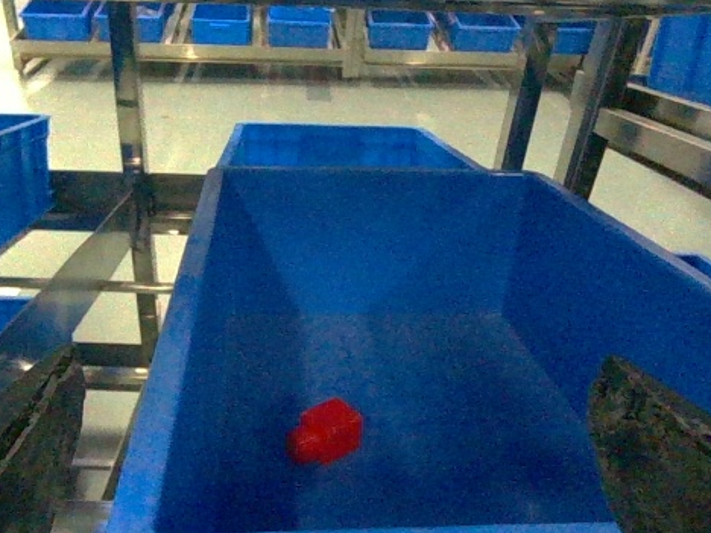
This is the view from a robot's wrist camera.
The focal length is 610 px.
(1) How long is the red block at <327, 428> from one end to the other? A rough figure will do.
Solution: About 0.06m
(2) the red block at <327, 428>, width
A rough figure will do.
Solution: About 0.04m
(3) Need depth of the red block at <327, 428> from the camera. A rough figure will do.
Solution: About 0.46m
